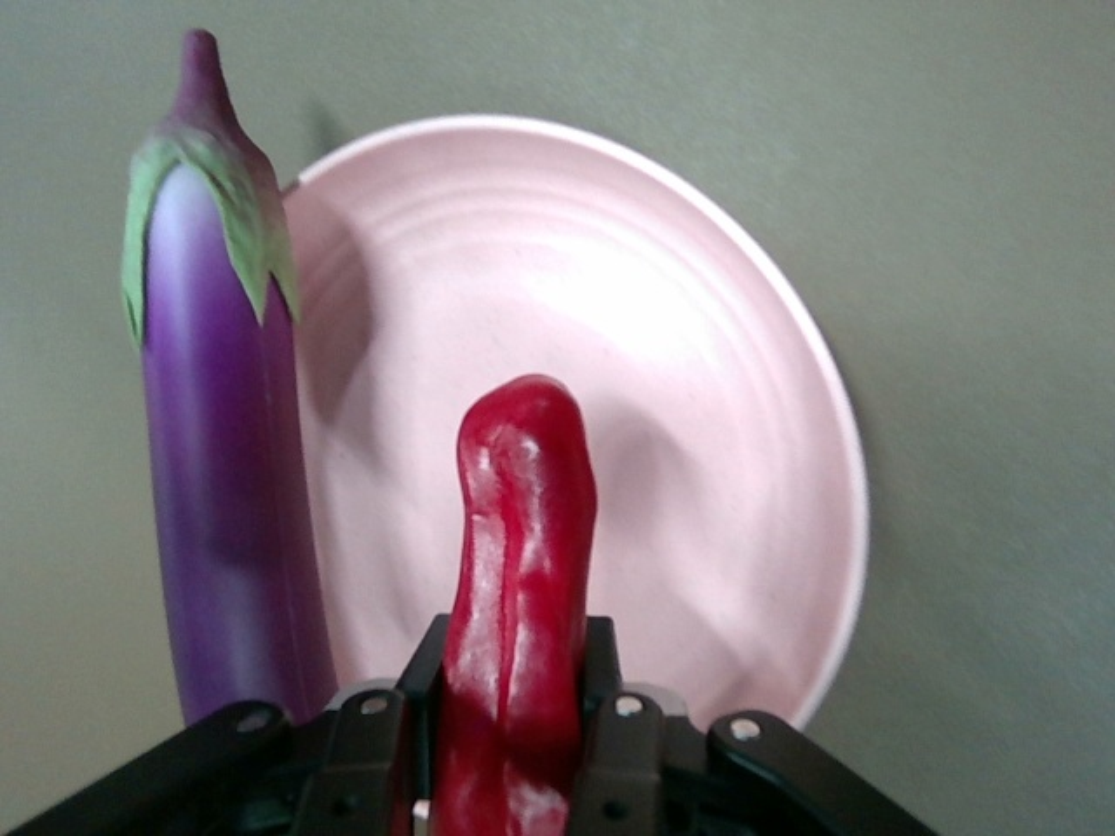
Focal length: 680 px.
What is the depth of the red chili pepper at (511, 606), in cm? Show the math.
True size ≈ 2.5 cm
Edges: (455, 603), (584, 611)
Apparent size = √((584 − 455)² + (611 − 603)²) = 129 px
Distance from the camera = focal length × true size ÷ apparent size = 680 × 2.5 ÷ 129 = 13.2 cm
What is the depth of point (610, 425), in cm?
18.7
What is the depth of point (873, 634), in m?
0.18
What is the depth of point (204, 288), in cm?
15.5
